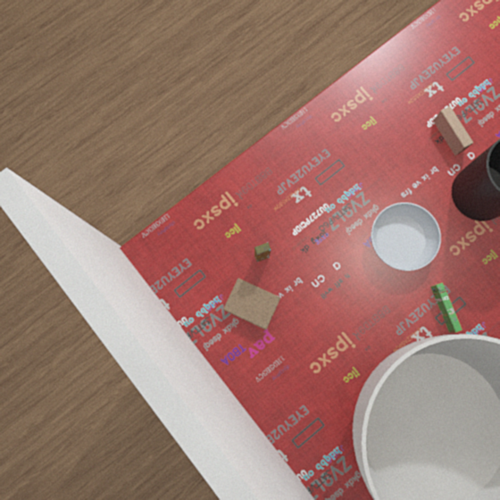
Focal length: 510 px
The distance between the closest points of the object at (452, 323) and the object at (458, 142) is 7.1 inches.
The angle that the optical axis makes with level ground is 80°.
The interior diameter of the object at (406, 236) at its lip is 3.4 inches.
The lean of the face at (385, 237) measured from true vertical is 90°.
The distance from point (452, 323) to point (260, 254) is 10.0 inches.
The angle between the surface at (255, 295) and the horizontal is 0°.
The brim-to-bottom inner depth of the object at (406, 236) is 0.9 inches.
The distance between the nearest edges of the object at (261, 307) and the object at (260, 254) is 1.2 inches.
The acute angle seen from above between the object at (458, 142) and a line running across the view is 62°.
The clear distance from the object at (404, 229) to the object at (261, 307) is 5.3 inches.
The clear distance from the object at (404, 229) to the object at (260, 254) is 5.2 inches.
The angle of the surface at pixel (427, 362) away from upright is 90°.
